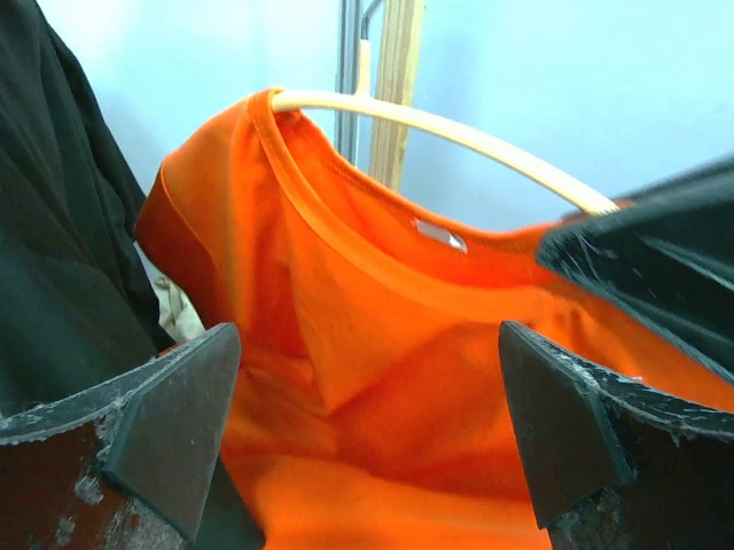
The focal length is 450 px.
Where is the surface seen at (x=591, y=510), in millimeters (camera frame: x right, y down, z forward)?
(42, 46, 86)

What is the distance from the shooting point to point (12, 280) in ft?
0.427

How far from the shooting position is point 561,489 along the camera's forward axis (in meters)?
0.099

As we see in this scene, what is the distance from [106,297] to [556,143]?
0.532 meters

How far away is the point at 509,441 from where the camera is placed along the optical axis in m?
0.226

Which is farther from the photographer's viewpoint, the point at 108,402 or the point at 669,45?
the point at 669,45

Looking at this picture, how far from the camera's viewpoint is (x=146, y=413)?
8.7 centimetres

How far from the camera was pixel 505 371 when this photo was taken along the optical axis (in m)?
0.141

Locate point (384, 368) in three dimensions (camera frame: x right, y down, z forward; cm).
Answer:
(0.6, 5.0, 23.8)

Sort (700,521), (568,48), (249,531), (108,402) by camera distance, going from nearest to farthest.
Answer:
(700,521)
(108,402)
(249,531)
(568,48)

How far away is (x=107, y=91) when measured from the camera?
52.3 cm

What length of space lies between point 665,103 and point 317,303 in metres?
0.429

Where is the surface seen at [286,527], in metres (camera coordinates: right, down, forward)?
(-0.054, 0.156, 0.272)

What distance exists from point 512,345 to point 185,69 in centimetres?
59.6

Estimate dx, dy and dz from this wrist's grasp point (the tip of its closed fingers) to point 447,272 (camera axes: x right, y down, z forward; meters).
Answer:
(0.037, -0.020, 0.060)

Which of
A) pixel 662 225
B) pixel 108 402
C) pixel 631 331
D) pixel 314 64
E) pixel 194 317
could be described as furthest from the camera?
pixel 314 64

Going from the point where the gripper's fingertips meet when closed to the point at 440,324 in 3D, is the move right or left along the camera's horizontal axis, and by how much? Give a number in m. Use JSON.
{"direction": "right", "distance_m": 0.034}

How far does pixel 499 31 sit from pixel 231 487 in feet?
1.851

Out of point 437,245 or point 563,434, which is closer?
point 563,434

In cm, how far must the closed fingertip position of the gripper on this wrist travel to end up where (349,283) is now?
7.9

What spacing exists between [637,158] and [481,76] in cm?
22.5

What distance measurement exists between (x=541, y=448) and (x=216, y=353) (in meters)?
0.090

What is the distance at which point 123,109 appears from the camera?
0.545m

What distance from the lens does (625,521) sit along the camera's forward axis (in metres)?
0.075

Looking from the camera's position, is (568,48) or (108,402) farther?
(568,48)

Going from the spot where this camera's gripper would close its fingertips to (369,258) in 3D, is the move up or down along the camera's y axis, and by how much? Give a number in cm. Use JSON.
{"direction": "up", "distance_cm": 2.7}

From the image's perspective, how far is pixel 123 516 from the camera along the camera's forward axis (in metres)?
0.079
